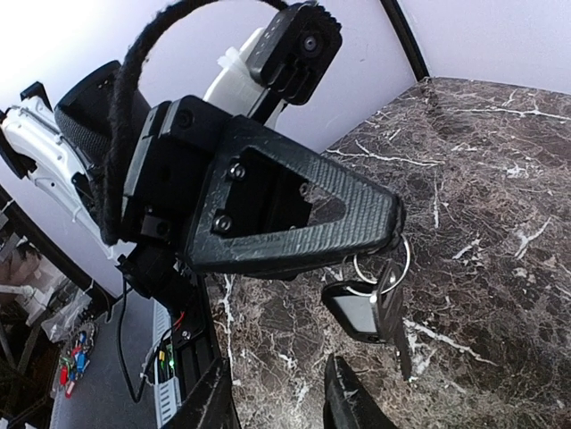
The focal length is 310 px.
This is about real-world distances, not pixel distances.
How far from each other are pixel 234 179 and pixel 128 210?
4.6cm

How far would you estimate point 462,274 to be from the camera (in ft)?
0.90

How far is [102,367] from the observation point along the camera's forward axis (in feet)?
1.63

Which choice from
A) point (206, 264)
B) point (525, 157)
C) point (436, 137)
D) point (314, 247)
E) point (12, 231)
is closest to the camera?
point (314, 247)

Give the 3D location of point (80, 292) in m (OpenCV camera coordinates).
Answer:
(-0.584, 0.230, 0.763)

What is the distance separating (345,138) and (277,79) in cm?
54.2

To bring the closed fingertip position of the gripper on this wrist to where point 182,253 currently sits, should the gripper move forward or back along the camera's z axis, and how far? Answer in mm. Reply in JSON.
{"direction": "forward", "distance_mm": 32}

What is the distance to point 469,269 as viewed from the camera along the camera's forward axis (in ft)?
0.90

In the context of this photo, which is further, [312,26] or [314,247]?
[312,26]

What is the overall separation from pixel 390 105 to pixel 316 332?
21.86 inches

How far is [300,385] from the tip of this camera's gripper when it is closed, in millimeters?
233

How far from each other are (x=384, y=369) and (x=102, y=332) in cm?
63.3

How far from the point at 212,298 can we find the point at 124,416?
9.95 inches

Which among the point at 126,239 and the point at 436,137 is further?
the point at 436,137

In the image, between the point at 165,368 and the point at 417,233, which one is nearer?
the point at 417,233

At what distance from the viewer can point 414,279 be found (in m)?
0.31

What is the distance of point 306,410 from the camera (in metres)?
0.26

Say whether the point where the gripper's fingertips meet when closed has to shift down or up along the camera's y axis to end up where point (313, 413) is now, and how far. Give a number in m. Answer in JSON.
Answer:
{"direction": "down", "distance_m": 0.141}

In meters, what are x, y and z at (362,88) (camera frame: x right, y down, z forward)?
(0.213, -0.315, 0.695)

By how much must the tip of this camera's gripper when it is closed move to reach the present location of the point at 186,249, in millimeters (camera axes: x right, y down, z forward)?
(-38, -38, 29)

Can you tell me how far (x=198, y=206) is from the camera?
0.12 m

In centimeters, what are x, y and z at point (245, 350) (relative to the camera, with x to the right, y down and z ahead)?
(-4.0, 17.2, 36.4)

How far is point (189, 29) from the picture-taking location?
53.1 centimetres

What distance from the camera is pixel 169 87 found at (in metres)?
0.56

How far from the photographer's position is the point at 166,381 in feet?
1.27

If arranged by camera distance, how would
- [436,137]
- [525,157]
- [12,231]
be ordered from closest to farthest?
1. [525,157]
2. [436,137]
3. [12,231]

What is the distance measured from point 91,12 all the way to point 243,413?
2.382 ft
